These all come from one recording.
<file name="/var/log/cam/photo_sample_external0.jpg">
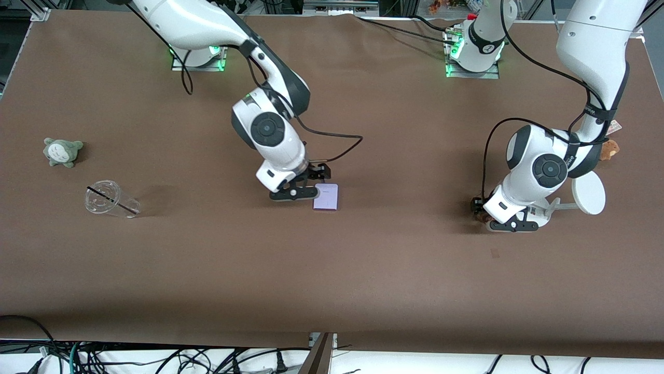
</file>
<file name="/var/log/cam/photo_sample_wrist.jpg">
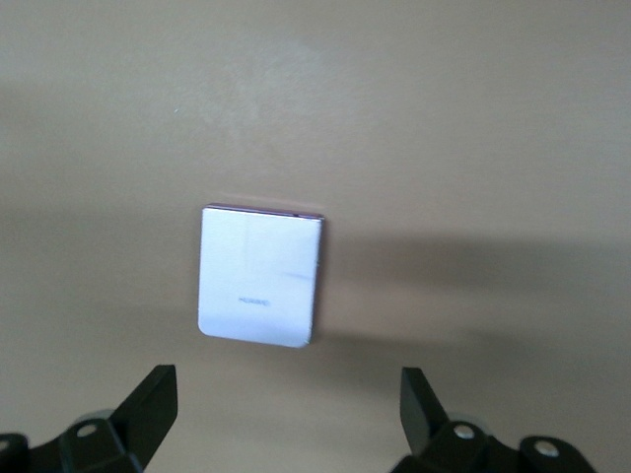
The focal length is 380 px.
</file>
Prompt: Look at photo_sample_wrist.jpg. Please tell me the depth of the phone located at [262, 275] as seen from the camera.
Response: ~236mm

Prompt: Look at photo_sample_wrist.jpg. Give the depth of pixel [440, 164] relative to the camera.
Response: ~231mm

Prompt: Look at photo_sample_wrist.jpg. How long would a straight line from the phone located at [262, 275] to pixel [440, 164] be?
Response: ~128mm

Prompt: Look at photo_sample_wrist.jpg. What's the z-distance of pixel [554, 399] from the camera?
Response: ~244mm

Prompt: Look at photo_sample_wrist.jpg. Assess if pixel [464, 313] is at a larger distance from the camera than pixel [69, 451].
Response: Yes

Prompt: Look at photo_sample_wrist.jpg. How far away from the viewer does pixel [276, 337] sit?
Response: ~241mm

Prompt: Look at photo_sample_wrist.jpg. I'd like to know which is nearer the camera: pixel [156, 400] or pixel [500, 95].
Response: Pixel [156, 400]

